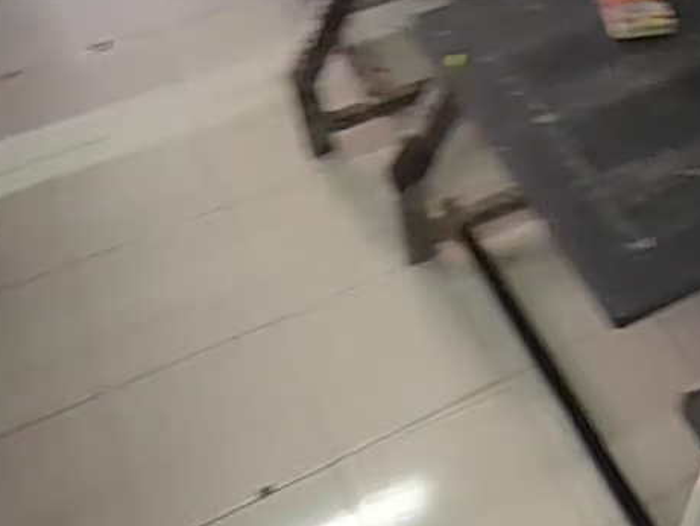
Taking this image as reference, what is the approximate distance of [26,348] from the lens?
6.414 ft

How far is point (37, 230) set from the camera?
7.077ft

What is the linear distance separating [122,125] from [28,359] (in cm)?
55.2

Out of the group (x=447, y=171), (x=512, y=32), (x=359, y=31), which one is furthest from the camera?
(x=359, y=31)

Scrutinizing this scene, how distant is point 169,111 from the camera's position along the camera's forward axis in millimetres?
2218

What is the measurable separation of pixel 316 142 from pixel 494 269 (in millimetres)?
575

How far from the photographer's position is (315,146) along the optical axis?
215.1 cm

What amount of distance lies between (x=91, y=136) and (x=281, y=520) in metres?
1.020

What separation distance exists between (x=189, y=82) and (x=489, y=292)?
89.0cm

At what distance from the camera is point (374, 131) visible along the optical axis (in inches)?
83.49

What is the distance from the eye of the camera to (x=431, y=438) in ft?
5.203

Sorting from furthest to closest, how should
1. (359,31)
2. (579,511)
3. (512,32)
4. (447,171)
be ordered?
(359,31)
(447,171)
(579,511)
(512,32)

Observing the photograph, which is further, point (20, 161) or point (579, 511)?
point (20, 161)

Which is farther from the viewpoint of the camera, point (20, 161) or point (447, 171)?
point (20, 161)

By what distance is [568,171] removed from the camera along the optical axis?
0.765 m

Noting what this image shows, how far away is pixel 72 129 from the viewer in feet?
7.130

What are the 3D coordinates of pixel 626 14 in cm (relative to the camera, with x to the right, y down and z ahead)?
(26.9, -24.4, 86.4)

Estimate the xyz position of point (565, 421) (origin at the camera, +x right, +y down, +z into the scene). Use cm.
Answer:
(35.5, 26.1, 151.2)

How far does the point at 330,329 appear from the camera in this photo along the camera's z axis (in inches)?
73.86

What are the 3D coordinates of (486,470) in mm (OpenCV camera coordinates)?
(228, 340, 1545)

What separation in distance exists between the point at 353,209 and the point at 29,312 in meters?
0.683

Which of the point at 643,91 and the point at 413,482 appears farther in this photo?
the point at 413,482

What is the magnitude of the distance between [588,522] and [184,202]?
122.9 centimetres
